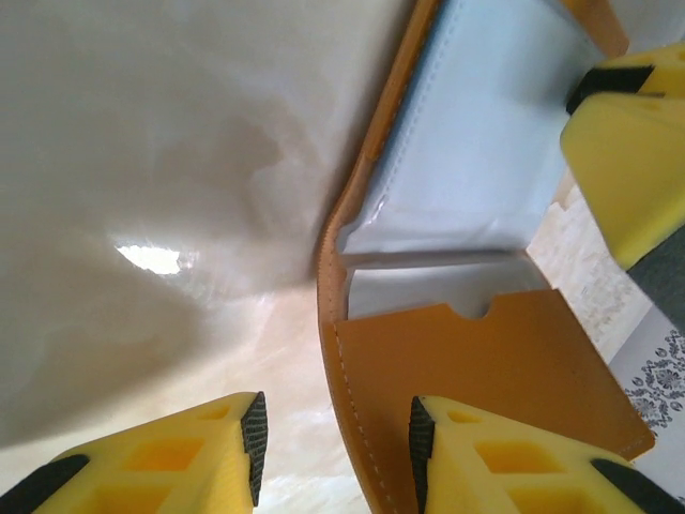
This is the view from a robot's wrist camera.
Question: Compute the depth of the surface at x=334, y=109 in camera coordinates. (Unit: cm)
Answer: Looks like 8.6 cm.

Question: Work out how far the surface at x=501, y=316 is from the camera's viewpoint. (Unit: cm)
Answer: About 13.1 cm.

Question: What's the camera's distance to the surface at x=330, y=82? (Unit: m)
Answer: Depth: 0.082 m.

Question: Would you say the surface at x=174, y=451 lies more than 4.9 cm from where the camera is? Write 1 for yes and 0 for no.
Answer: 1

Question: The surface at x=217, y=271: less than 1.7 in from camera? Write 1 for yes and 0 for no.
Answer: 0

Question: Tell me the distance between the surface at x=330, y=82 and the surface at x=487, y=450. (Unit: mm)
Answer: roughly 73 mm

